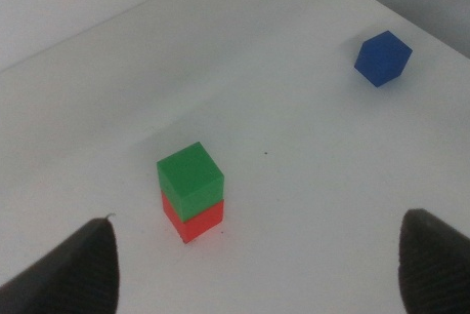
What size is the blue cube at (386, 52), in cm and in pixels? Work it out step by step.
Physical span: about 6.8 cm
Opposite edges: (366, 77), (399, 39)
Span in pixels = sqrt((399 - 366)^2 + (77 - 39)^2) = 50 px
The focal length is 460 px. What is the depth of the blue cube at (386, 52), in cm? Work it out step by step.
Depth = focal length * physical span / span in pixels = 460 * 6.8 / 50 = 62.6 cm
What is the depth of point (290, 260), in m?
0.514
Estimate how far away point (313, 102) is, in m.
0.643
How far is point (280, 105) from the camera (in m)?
0.639
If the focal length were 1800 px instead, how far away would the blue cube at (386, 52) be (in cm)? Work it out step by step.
Depth = focal length * physical span / span in pixels = 1800 * 6.8 / 50 = 244.8 cm
